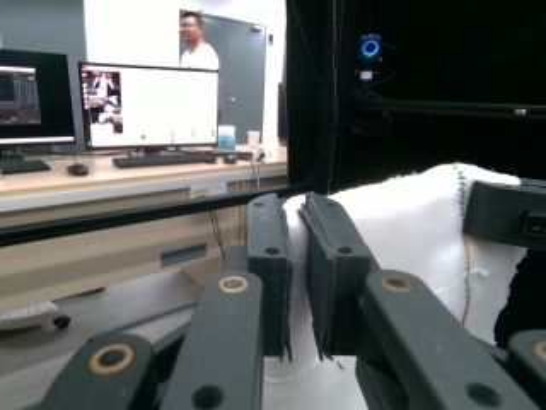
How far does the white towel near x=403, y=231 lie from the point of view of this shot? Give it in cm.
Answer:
around 15.3 cm
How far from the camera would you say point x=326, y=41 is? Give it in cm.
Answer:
around 132.5 cm
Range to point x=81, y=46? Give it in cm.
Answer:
around 162.2 cm
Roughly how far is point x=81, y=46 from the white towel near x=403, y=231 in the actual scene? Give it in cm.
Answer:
around 188.0 cm
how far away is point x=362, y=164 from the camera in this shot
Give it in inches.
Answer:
around 58.9 in
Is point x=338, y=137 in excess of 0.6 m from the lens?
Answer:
yes
